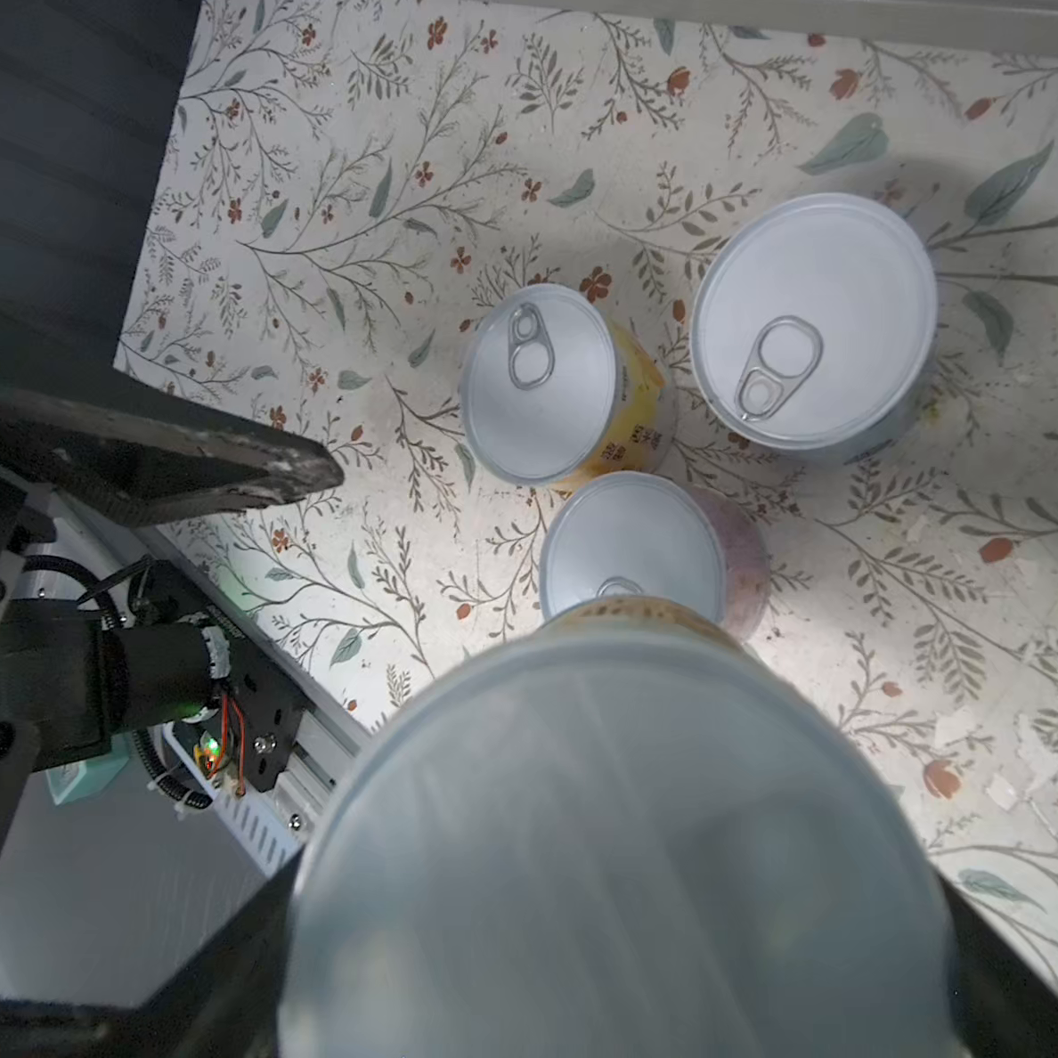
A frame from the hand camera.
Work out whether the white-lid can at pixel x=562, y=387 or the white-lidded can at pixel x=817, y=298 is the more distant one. the white-lid can
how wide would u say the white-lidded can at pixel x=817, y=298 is 74 mm
